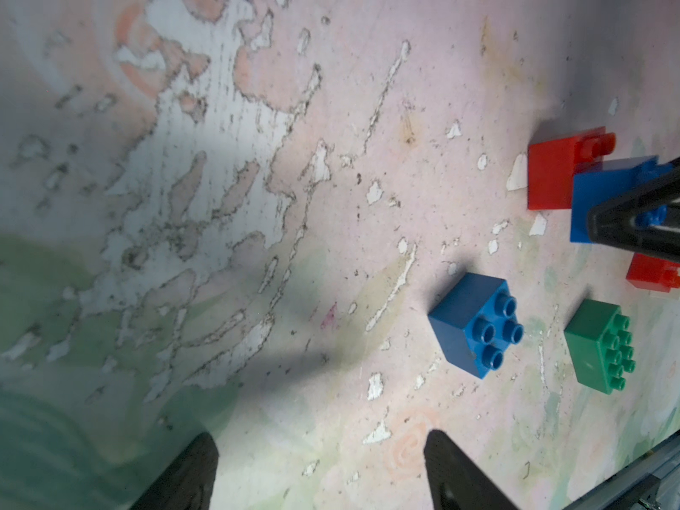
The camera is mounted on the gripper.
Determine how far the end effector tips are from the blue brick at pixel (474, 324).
76 mm.
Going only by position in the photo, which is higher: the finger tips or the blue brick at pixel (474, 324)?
The blue brick at pixel (474, 324).
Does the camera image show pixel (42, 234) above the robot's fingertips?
Yes.
